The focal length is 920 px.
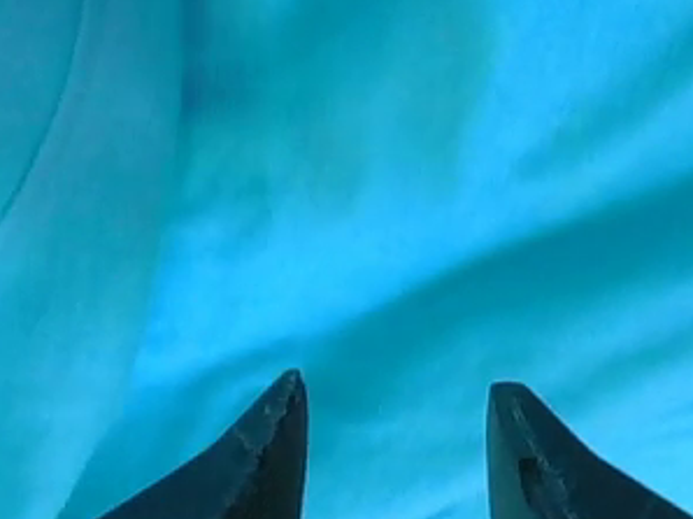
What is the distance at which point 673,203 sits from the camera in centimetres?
18.6

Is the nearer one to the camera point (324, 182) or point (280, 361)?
point (324, 182)

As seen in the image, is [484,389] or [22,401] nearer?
[22,401]

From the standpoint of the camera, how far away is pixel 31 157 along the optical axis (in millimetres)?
156

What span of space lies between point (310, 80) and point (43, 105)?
43mm

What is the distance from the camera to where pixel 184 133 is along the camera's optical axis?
0.162m

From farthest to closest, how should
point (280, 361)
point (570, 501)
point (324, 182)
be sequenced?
1. point (280, 361)
2. point (324, 182)
3. point (570, 501)

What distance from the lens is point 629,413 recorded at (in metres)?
0.233

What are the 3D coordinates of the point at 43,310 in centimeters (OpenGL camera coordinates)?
(-5.6, -1.0, -17.3)

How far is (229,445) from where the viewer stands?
113 millimetres

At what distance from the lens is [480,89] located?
0.528 feet

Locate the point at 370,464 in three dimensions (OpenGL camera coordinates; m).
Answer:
(0.006, -0.050, -0.222)

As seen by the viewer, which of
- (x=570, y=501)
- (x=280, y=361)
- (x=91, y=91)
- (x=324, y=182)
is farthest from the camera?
(x=280, y=361)

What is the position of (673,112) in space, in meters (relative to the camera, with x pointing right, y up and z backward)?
(0.061, 0.027, -0.166)

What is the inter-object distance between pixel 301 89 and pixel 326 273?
4.4cm

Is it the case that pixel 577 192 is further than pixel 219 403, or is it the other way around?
pixel 219 403

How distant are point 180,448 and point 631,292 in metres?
0.113

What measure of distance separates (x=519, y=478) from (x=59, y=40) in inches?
3.76

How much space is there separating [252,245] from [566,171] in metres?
0.063

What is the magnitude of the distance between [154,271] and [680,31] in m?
0.106

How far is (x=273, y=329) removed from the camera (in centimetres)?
19.9

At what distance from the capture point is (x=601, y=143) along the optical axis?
0.564ft

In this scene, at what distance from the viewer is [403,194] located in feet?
0.578
